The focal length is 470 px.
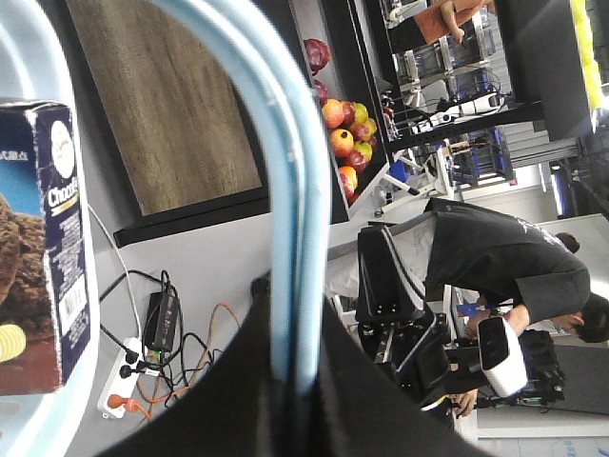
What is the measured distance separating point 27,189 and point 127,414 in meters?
1.36

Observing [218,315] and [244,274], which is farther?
[244,274]

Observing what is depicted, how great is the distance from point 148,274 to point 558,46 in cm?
139.8

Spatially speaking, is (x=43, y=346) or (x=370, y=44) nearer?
(x=43, y=346)

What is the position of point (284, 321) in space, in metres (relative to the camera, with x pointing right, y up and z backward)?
(-0.002, -0.024, -0.100)

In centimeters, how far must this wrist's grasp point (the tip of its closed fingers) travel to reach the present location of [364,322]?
29.6

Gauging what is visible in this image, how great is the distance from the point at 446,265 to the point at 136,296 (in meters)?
1.04

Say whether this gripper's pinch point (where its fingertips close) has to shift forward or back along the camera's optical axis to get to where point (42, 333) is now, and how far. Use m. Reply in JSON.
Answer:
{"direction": "forward", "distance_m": 0.075}

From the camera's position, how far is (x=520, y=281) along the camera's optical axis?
60.88 inches

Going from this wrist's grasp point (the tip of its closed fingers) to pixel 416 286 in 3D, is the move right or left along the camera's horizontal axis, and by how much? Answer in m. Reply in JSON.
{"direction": "right", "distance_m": 0.107}

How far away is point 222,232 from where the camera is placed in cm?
205.5

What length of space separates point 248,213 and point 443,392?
89.9cm

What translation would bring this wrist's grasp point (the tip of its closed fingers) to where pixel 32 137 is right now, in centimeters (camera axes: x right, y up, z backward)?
(-9.9, 5.7, -5.9)

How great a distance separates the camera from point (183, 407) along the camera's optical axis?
6.8cm

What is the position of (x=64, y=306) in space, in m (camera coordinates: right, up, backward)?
(-0.099, -0.043, -0.205)

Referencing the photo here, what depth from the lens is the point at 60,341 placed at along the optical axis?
0.661 ft

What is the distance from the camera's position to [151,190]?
134.9 centimetres

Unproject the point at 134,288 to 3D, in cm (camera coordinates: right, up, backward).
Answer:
(-49.1, -25.1, -145.9)

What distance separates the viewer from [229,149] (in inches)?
48.53

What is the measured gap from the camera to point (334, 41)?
1628mm

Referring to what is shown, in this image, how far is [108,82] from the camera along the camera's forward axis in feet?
4.22

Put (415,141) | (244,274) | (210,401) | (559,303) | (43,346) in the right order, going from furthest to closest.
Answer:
1. (244,274)
2. (415,141)
3. (559,303)
4. (43,346)
5. (210,401)

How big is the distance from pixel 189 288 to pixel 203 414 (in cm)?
173.2

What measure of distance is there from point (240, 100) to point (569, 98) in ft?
2.93

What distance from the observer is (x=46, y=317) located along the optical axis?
0.19 meters

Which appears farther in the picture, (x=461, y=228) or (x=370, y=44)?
(x=370, y=44)

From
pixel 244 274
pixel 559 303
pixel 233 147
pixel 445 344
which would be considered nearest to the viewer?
pixel 445 344
